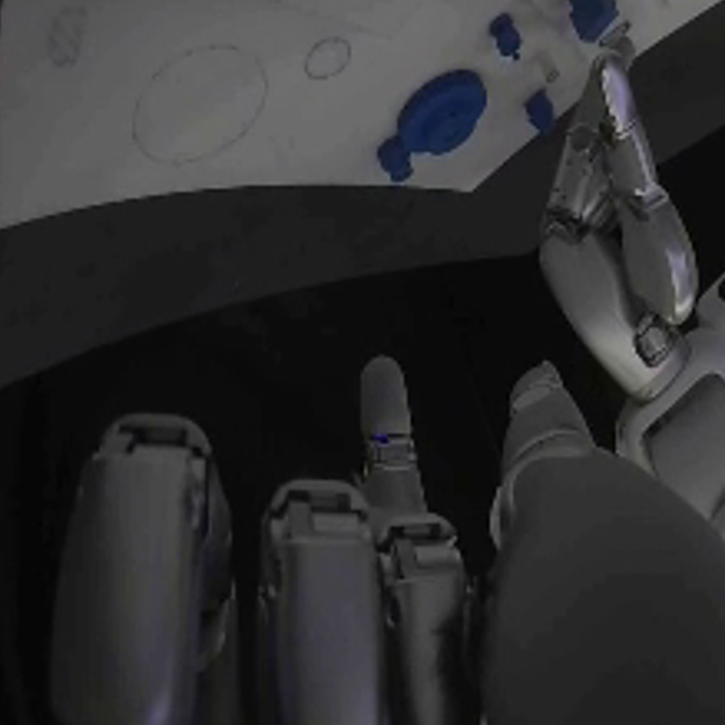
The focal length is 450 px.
Tell me the distance between the camera and point [243, 91]. 20.1cm
In this picture, how far from the camera is point [130, 286]? 29.3cm
how far away is point [130, 286] from point [395, 150] 19.1cm
How far is point [663, 28] from point [157, 124]? 34.5cm
How far does the camera sit from point [491, 200]? 49.3cm
Work out which of point [157, 124] and point [395, 150] is closer to the camera. point [157, 124]
